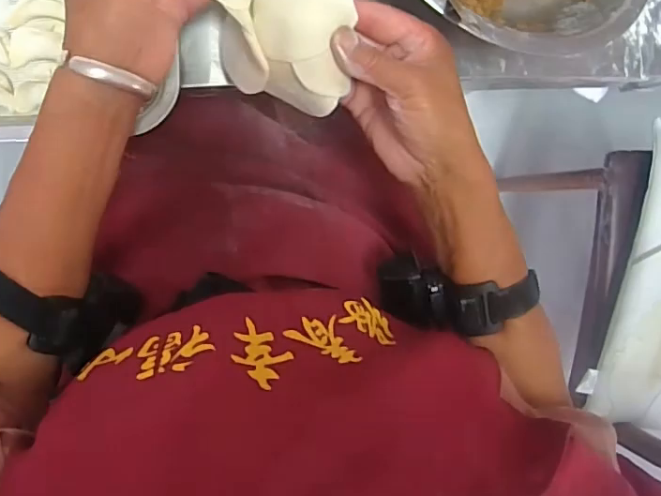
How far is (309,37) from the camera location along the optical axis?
1.067ft

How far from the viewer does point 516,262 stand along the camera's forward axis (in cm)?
36.7

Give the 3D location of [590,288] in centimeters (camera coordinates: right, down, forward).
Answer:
(36.6, 6.9, 75.1)

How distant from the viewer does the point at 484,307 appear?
36.2cm

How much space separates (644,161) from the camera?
67.3 cm

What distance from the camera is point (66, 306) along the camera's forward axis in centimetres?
30.0

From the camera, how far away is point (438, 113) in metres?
0.336

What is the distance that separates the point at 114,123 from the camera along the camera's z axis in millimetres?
288

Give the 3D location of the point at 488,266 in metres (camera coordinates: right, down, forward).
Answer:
(0.102, 0.014, 0.364)

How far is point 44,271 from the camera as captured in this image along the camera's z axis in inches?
11.06

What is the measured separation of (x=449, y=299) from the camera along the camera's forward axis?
381 mm
